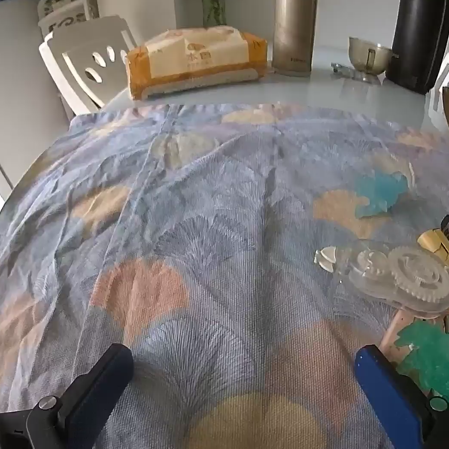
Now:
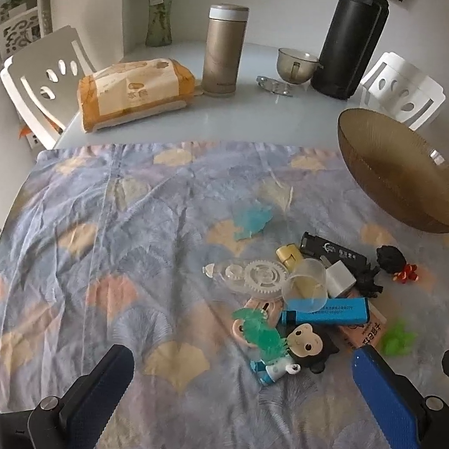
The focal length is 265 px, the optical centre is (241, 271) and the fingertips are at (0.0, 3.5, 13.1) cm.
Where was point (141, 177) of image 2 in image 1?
[205, 133]
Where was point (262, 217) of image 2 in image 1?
[394, 186]
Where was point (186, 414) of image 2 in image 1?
out of view
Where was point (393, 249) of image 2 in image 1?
out of view
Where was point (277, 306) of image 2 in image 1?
[439, 324]
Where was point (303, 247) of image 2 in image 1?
out of view
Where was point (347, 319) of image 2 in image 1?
out of view
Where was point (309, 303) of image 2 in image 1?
out of view
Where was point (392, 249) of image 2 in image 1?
out of view
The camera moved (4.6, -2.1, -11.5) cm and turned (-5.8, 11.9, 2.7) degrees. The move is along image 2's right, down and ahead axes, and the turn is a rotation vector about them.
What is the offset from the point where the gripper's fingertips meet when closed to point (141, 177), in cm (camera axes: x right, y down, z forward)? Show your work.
Same point in image 1: (205, 133)
Lens distortion: significant, but it mostly cancels in the depth
Without the rotation = (205, 133) rotated by (5.8, -11.9, -2.7) degrees = (134, 91)
Shift in y = 91 - 177 = -86 px
Pixels from centre = 91 - 271 = -180 px
Depth = (focal length × move down - pixels from centre × move ahead) / shift = (265 × (-2.1) - (-180) × (-11.5)) / (-86) = (-556.5 - 2070) / (-86) = -2626.5 / (-86) = 30.5 cm
Right of the camera ≈ -12.7 cm
Down from the camera ≈ -12.0 cm
Offset = (right, down, depth) - fingertips = (-12.7, -12.0, 30.5) - (0.0, 3.5, 13.1) = (-12.7, -15.5, 17.4) cm
Would the fingertips close on that exact spot? no
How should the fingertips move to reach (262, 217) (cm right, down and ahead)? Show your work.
Same point in image 1: (394, 186)
Lens distortion: too large to triangulate
Estimated depth ≈ 27.8 cm
Right of the camera = (x - centre x) × depth / focal length = (262 - 241) × 27.8 / 265 = 2.2 cm
Down from the camera = (y - centre y) × depth / focal length = (217 - 271) × 27.8 / 265 = -5.7 cm
Offset = (right, down, depth) - fingertips = (2.2, -5.7, 27.8) - (0.0, 3.5, 13.1) = (2.2, -9.2, 14.7) cm
Would the fingertips close on that exact spot? no
